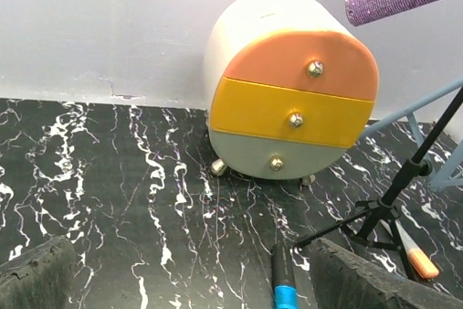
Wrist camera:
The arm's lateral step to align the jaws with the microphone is 0.187 m to the right.
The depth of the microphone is 0.432 m.
